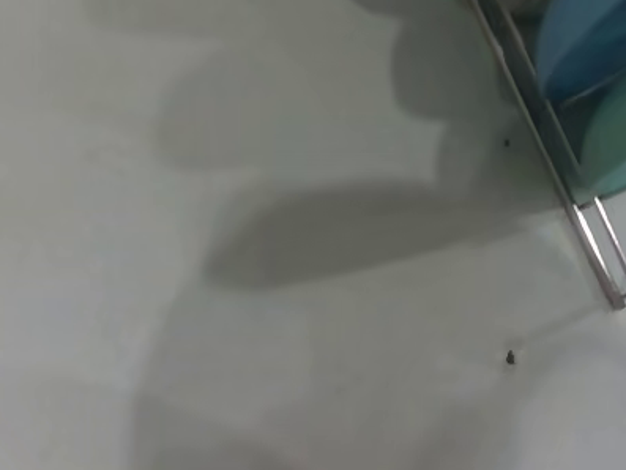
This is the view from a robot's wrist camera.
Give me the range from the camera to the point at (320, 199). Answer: It's 29 cm away.
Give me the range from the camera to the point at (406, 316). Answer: It's 30 cm away.
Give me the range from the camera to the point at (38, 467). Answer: It's 23 cm away.
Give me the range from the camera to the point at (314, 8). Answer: It's 32 cm away.
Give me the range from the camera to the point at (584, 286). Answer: It's 34 cm away.
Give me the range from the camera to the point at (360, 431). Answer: It's 28 cm away.
